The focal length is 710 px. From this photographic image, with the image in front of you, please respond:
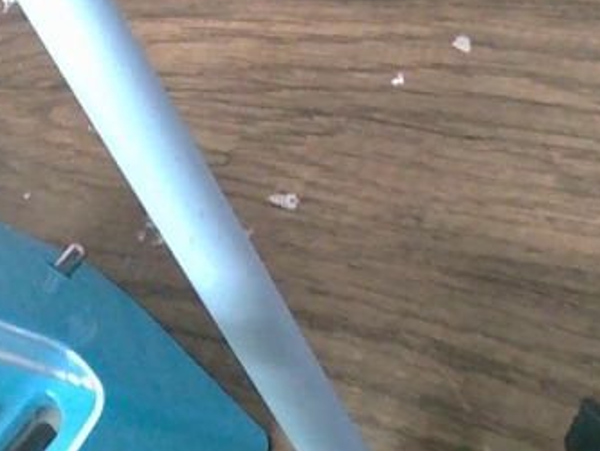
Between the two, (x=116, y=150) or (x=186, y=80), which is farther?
(x=186, y=80)

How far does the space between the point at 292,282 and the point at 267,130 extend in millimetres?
57

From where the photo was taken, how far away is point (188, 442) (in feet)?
0.534

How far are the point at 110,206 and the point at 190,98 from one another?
1.95 inches

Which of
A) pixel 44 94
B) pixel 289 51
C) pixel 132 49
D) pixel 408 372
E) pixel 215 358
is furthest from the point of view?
pixel 44 94

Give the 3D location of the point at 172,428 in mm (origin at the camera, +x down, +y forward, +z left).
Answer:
(45, 157, 29)

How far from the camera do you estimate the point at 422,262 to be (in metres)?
0.200

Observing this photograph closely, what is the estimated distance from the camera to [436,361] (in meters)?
0.187

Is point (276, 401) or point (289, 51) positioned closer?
point (276, 401)

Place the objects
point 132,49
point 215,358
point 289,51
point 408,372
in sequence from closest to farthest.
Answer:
point 132,49 < point 408,372 < point 215,358 < point 289,51

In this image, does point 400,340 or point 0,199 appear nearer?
point 400,340

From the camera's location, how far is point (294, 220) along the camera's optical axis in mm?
220

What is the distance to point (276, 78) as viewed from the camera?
9.72 inches

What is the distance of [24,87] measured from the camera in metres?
0.294

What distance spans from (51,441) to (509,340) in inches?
4.44

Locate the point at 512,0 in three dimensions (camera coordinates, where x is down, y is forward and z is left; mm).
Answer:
(-72, 226, -68)

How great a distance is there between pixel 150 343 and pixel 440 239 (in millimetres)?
86

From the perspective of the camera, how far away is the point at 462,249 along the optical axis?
0.648 feet

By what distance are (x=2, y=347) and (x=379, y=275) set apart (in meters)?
0.105

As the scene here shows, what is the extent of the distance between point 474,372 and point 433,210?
0.047 m

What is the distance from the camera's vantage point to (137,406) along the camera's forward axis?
0.149 m

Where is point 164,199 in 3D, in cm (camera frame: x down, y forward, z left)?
(-0.4, 11.7, 2.3)

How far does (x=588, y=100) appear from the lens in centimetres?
20.4
